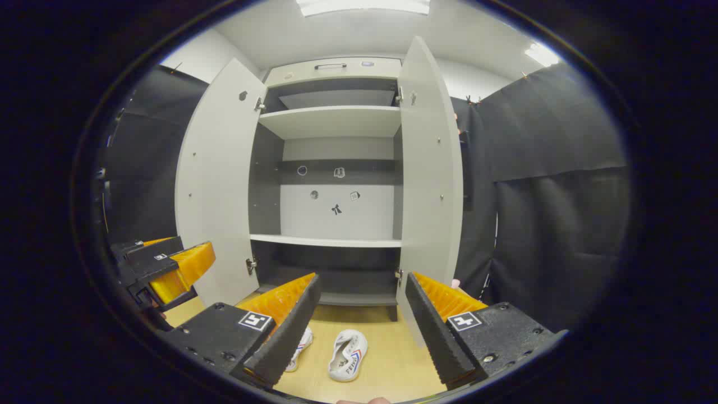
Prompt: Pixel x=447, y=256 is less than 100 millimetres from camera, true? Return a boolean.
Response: False

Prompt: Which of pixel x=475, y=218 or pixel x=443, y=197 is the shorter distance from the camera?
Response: Pixel x=443, y=197, it seems.

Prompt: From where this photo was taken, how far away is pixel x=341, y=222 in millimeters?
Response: Looks like 733 millimetres.

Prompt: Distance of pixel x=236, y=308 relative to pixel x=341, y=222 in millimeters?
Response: Close to 666 millimetres.

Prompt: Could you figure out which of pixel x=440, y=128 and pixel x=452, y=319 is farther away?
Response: Pixel x=440, y=128, by depth.

